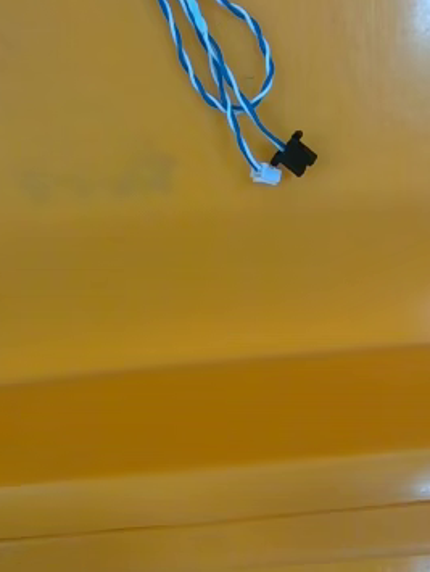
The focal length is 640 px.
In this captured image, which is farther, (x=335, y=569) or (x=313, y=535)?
(x=335, y=569)

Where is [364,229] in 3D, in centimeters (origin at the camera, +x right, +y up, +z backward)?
(4.8, 1.8, -20.7)

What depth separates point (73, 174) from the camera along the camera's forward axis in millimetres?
199

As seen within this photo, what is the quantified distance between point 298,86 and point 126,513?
0.435ft

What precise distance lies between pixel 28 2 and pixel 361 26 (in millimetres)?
98

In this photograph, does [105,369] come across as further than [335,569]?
No

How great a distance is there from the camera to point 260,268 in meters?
0.209

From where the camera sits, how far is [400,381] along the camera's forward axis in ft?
0.630

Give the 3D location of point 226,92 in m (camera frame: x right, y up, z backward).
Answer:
(0.003, 0.058, -0.195)

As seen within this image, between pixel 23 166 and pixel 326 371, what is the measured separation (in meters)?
0.115

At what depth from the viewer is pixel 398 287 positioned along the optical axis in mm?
212

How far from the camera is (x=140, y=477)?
0.153 meters

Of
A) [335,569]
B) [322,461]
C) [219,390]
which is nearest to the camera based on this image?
[322,461]

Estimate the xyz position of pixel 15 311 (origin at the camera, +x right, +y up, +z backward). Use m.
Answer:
(-0.066, -0.009, -0.208)

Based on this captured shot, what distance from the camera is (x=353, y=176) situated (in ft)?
0.668

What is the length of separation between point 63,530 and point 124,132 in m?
0.117

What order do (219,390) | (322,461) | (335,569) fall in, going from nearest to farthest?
(322,461)
(219,390)
(335,569)

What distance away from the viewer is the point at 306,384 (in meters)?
0.194

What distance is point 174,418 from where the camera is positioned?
179 mm

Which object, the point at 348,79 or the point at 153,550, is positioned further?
the point at 348,79

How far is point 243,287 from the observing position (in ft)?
0.688

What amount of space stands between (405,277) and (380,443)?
0.070 metres

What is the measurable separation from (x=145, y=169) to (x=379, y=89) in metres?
0.075
